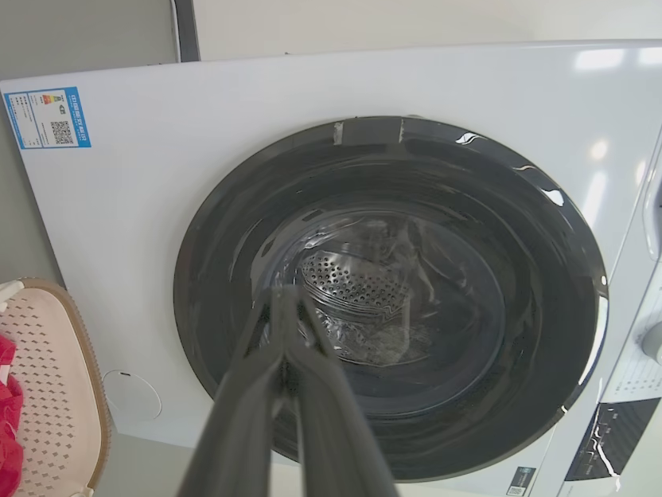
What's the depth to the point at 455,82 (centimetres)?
approx. 37.1 cm
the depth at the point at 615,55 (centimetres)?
approx. 34.6 cm
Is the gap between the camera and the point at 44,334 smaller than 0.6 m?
yes
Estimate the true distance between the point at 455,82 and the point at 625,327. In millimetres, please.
approx. 312 mm
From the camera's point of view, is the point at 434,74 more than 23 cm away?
yes
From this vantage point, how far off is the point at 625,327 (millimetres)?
approx. 433 mm
